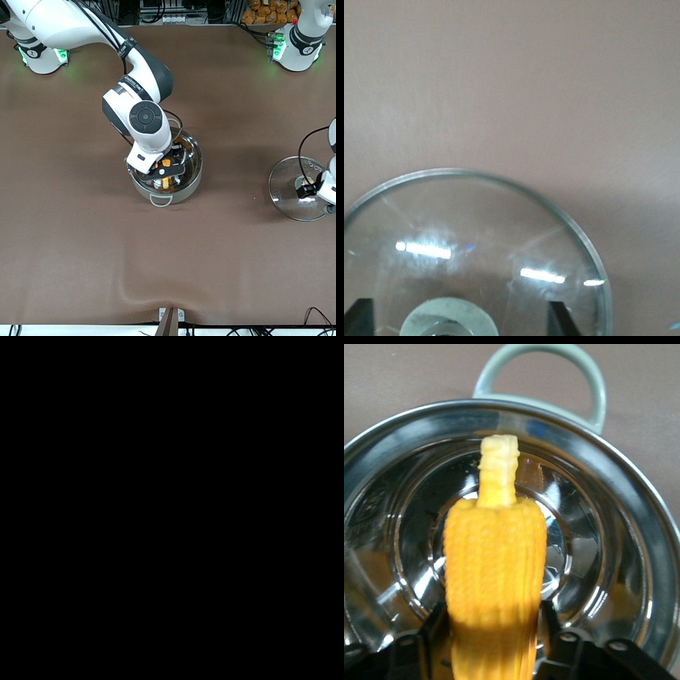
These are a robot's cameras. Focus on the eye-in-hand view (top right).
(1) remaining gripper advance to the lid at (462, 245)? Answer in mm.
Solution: 82 mm
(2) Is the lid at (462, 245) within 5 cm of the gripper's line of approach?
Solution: Yes
